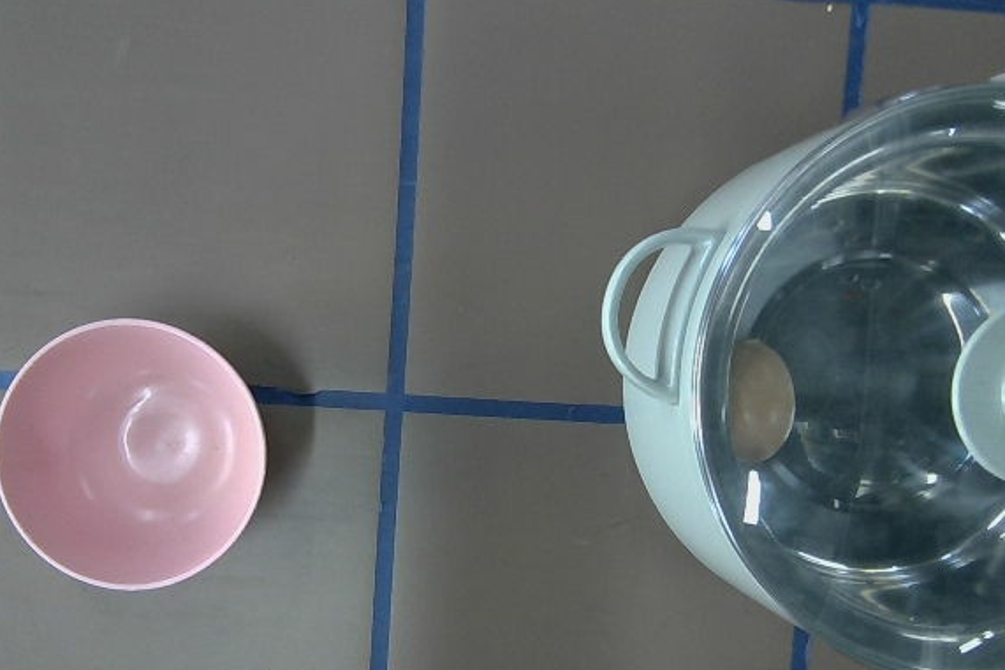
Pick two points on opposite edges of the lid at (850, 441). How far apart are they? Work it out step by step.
Physical span ≈ 21.7 cm
Edge pixels: (850, 123), (850, 653)
Span in pixels = 653 - 123 = 530 px
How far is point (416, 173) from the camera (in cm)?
45.0
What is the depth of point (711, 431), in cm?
33.2
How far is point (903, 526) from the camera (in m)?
0.410
